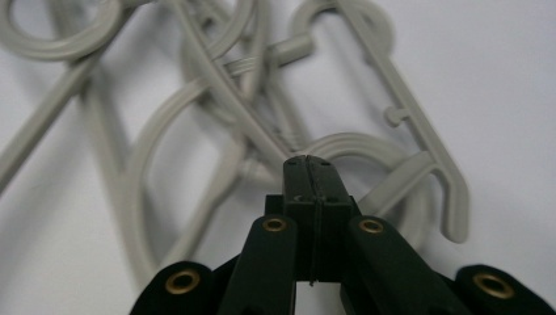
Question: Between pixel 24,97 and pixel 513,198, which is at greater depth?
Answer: Pixel 24,97

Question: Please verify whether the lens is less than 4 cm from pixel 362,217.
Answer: Nope

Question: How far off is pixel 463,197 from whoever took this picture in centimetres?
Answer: ~14.0 cm

